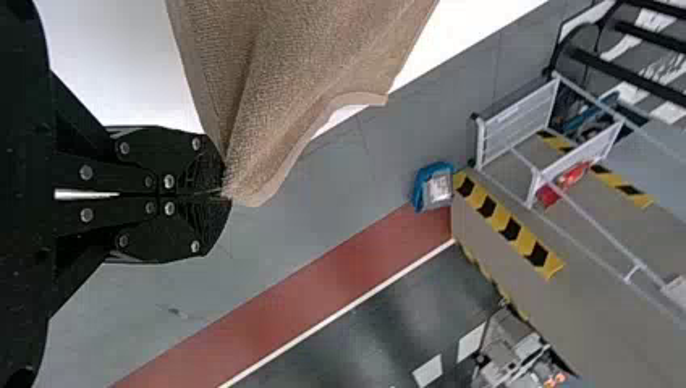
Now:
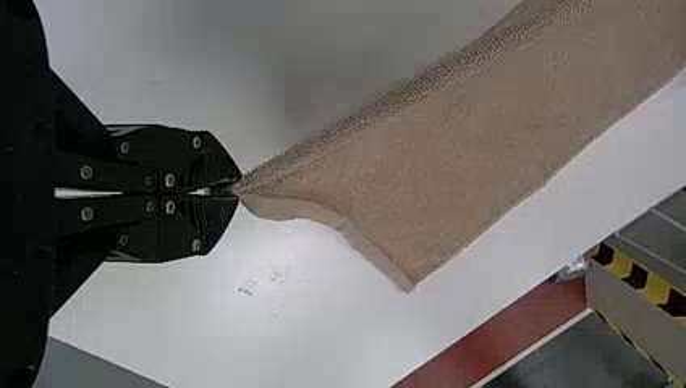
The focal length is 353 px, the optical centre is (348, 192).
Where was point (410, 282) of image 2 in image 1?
hidden
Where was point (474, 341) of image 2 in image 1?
[346, 266]
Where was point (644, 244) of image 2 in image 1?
[499, 179]
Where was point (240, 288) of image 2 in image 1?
out of view
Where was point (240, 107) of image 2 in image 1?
out of view
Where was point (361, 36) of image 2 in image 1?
out of view
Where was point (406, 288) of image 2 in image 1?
hidden
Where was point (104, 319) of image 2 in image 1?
out of view
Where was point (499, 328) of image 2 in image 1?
[370, 254]
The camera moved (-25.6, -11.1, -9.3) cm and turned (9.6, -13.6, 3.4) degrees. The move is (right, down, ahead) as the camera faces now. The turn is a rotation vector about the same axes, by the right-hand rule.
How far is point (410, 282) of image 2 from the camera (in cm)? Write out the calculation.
Match in image 1: hidden, so can't triangulate
Depth ≈ 41.9 cm
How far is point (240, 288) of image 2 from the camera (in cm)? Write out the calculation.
Match in image 1: out of view, so can't triangulate
Depth ≈ 33.9 cm
